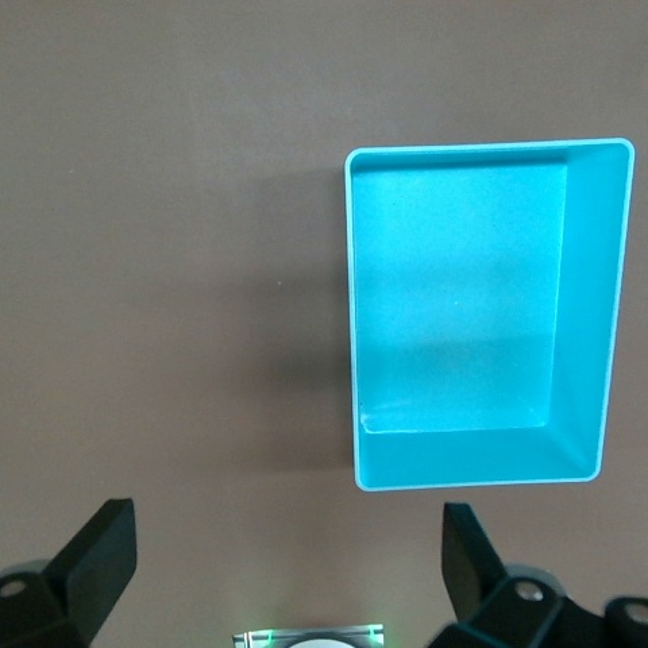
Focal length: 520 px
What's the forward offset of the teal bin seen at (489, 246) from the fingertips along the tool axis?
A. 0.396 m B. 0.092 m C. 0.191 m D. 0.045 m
A. 0.396 m
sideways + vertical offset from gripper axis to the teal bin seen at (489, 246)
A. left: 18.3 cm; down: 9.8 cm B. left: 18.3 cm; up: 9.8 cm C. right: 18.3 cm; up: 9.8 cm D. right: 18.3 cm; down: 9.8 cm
C. right: 18.3 cm; up: 9.8 cm
